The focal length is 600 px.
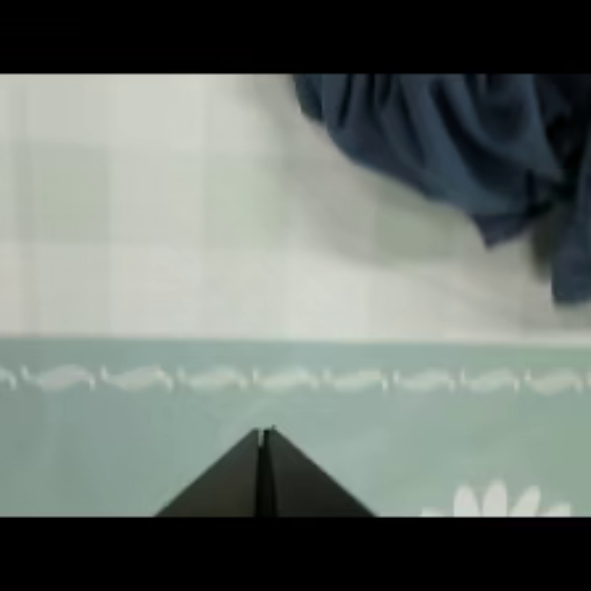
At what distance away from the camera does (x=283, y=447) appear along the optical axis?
0.176 metres

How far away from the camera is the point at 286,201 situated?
0.954 feet

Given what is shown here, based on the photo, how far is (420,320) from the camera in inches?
12.35

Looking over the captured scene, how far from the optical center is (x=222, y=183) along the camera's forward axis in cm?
28.5

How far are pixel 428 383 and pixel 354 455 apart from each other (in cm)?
5.5

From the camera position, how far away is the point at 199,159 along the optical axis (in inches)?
11.05

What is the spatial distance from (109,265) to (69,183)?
0.133 ft

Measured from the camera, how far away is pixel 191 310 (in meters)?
0.297

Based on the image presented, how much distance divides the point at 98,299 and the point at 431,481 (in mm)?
203

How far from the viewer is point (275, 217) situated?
0.957 feet

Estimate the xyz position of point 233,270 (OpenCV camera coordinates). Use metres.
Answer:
(-0.011, -0.028, 0.295)

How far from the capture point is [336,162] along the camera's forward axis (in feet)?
0.950

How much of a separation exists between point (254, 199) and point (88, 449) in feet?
0.493

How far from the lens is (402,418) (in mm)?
324

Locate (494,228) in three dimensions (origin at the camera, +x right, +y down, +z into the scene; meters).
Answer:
(0.119, -0.050, 0.303)

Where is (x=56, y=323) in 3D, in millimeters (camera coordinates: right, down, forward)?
(-96, -2, 289)

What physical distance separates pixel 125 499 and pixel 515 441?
21.5 cm

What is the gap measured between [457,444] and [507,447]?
3.0cm
